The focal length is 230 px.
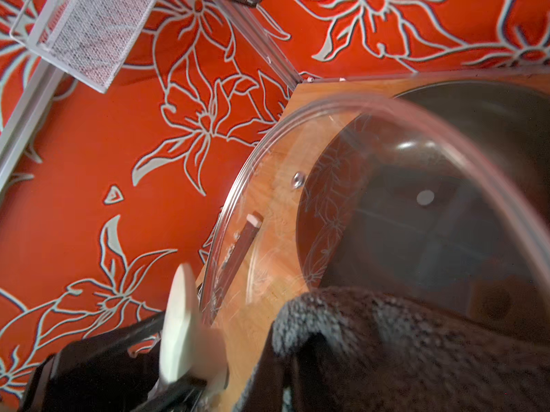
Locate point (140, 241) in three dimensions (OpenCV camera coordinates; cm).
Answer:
(-33.6, 8.4, 60.4)

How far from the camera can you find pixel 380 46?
415mm

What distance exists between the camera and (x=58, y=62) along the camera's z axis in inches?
12.48

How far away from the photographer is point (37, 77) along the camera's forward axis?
1.340 feet

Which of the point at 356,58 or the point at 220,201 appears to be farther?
the point at 220,201

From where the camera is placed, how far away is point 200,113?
588mm

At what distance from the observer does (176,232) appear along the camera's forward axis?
649 millimetres

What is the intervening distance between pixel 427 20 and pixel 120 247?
0.742m

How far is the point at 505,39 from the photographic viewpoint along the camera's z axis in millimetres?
289

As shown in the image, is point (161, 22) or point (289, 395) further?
point (161, 22)

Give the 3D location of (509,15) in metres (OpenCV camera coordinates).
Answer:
(0.294, -0.222, 0.267)

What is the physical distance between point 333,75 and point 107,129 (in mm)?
526

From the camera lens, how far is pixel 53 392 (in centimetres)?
13.4

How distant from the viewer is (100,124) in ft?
1.604

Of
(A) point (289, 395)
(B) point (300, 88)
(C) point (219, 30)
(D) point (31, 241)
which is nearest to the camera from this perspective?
(A) point (289, 395)

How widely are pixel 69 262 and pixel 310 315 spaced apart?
0.654 m

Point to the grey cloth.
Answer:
(411, 342)

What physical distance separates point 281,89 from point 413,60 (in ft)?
1.251
